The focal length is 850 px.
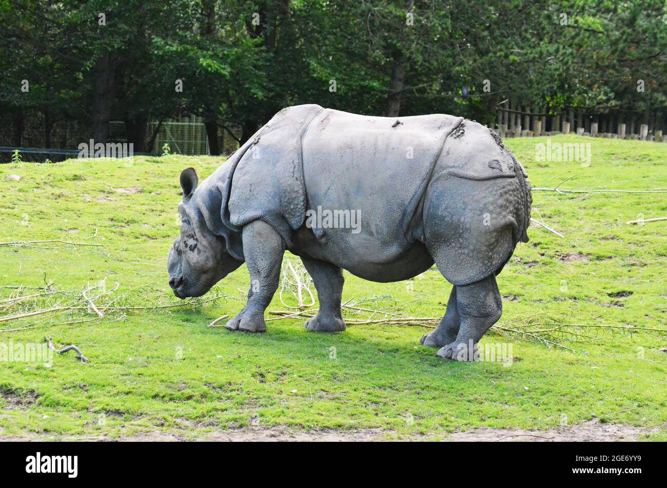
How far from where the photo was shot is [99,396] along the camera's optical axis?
6543 mm

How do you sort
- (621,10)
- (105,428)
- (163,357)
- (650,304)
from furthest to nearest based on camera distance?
1. (621,10)
2. (650,304)
3. (163,357)
4. (105,428)

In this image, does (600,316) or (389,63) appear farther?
(389,63)

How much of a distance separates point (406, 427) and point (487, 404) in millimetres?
910

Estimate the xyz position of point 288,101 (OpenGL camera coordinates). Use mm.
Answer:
(-1505, 4727, -28312)

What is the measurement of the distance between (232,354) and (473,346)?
7.31 ft

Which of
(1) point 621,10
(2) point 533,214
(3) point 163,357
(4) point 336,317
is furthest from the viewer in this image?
(1) point 621,10

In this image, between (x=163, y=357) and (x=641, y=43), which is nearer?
(x=163, y=357)

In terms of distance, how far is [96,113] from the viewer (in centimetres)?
2720

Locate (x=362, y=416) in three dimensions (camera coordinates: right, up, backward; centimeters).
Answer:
(22, -130, -643)

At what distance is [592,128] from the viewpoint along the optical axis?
2616cm

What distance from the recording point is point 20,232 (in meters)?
13.1

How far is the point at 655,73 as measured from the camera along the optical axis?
2616 centimetres

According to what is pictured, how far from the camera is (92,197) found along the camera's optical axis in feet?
51.8

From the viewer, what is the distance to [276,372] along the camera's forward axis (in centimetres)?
732

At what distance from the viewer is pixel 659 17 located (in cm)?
2470

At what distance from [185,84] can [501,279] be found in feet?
57.7

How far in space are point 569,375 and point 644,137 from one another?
20.1 m

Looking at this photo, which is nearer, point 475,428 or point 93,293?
point 475,428

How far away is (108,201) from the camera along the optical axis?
51.5ft

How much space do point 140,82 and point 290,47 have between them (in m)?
5.12

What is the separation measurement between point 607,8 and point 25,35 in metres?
18.2

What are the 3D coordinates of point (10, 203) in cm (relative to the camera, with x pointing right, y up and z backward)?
(-543, 68, -1434)
